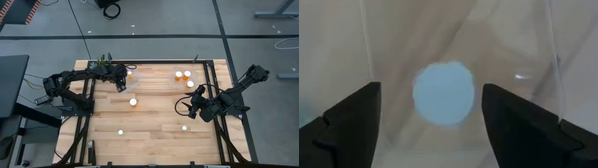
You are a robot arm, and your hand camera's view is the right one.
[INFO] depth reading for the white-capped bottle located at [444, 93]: 0.11 metres.
